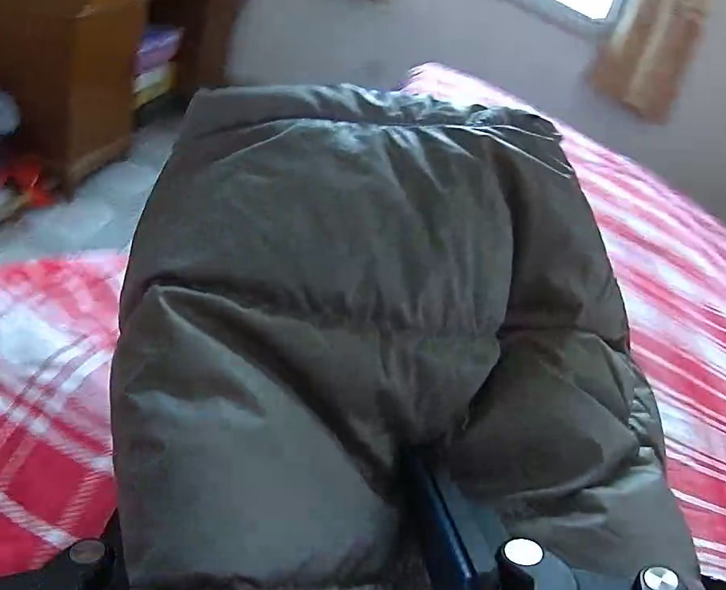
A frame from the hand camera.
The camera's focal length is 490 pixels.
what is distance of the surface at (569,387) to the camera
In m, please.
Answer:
roughly 0.111 meters
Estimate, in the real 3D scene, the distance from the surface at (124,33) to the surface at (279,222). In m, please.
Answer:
roughly 1.472 meters
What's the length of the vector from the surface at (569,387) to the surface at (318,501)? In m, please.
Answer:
roughly 0.065 meters
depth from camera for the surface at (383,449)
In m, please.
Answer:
roughly 0.105 meters
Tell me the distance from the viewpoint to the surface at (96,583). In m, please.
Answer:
roughly 0.062 meters
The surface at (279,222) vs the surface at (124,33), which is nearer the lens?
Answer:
the surface at (279,222)
